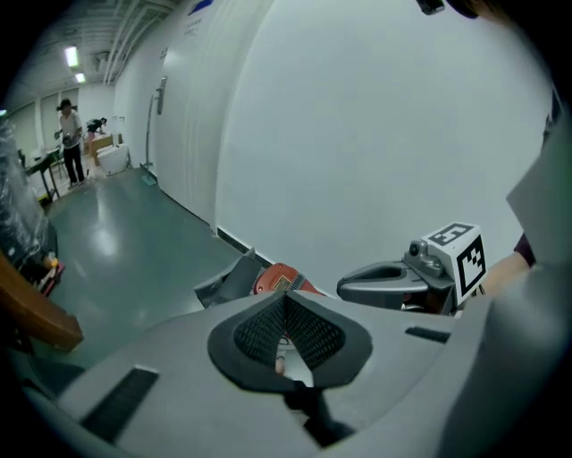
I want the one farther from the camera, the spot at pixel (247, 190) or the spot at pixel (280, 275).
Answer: The spot at pixel (247, 190).
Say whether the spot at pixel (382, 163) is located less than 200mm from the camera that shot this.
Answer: No.
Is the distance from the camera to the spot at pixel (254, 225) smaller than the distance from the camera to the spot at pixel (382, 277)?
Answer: No.
